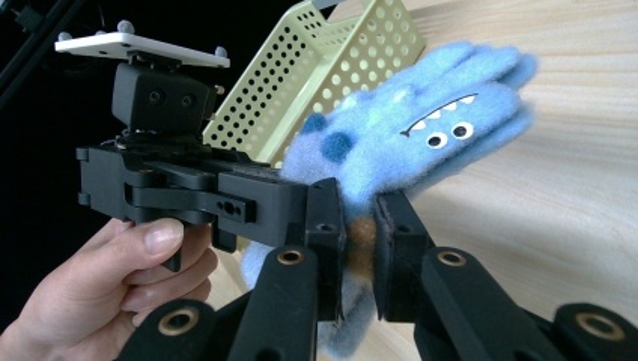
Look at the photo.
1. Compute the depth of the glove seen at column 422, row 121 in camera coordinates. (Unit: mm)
89
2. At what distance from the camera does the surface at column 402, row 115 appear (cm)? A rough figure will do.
9
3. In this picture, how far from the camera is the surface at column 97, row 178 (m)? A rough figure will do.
0.15
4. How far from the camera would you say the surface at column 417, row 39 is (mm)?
326
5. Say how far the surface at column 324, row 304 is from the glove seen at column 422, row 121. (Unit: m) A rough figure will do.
0.05
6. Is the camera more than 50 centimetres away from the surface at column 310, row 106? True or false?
False.
